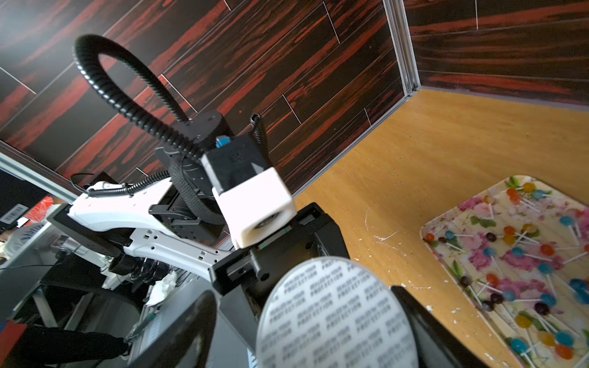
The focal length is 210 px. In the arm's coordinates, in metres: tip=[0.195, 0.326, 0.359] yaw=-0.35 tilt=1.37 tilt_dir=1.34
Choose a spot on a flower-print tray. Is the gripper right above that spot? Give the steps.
Flower-print tray: pixel (534, 271)
Spot straight below the gripper: (299, 299)
Error right in the image ≈ 0.200 m
Error up in the image ≈ 0.117 m
Image right, in the arm's axes = (cos(yaw), sin(yaw)) = (cos(-0.35), sin(-0.35)) = (0.939, -0.343)
Image up, in the arm's axes = (-sin(yaw), cos(yaw)) = (0.343, 0.939)
Move = error right · image right + error up · image up = 0.200 · (0.939, -0.343) + 0.117 · (0.343, 0.939) = (0.228, 0.041) m
Target = tip + move = (0.195, 0.326) + (0.228, 0.041) = (0.423, 0.367) m
Distance to move = √(0.228² + 0.041²) = 0.232 m
Lined up (within 0.02 m)? 0.232 ≥ 0.02, so no
